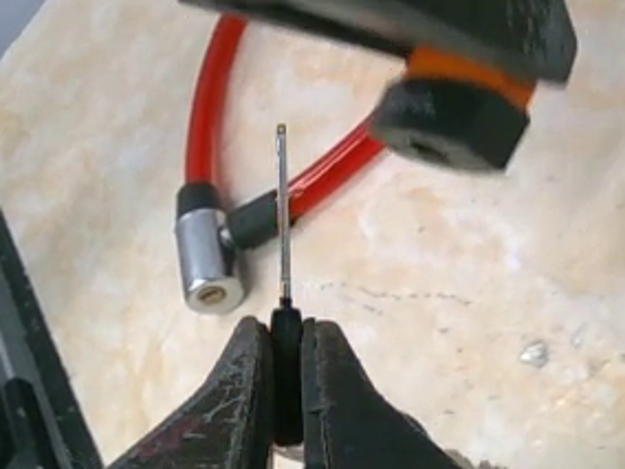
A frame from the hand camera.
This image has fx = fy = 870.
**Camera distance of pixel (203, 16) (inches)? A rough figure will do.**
19 inches.

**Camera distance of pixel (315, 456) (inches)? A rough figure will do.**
4 inches.

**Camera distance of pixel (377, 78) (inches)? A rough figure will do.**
15 inches.

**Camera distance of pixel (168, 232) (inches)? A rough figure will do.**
17 inches.

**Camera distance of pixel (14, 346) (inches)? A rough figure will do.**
18 inches.

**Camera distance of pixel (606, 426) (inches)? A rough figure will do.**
10 inches.

